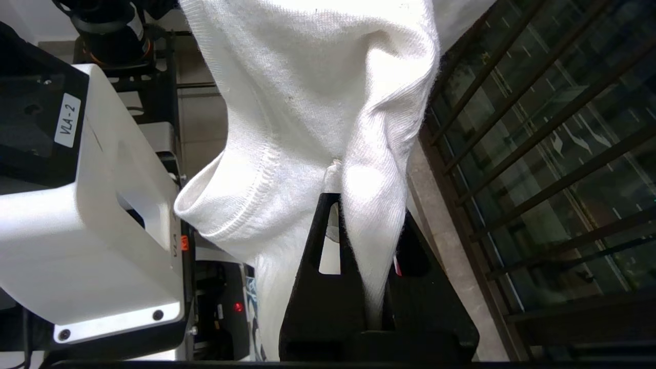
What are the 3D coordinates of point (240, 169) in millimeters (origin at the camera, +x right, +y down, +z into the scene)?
(-40, -7, 153)

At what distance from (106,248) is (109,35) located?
35.2 centimetres

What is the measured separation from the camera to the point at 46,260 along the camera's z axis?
0.224m

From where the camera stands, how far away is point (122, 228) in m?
0.267

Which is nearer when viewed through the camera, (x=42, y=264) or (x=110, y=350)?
(x=42, y=264)

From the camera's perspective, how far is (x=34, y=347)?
0.305 m

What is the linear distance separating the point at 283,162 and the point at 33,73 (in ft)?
0.605

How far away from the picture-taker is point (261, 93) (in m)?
0.126

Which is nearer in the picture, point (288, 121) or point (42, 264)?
point (288, 121)

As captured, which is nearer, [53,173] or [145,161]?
[53,173]

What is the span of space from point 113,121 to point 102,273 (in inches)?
4.86

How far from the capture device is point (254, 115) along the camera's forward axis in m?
0.139

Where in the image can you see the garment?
(318, 92)

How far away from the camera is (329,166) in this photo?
140 millimetres

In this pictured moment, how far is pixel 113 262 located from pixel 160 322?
105mm

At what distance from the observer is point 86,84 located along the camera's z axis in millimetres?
233

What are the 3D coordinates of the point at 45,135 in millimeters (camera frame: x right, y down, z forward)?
(-165, -29, 195)

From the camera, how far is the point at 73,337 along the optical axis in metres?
0.307
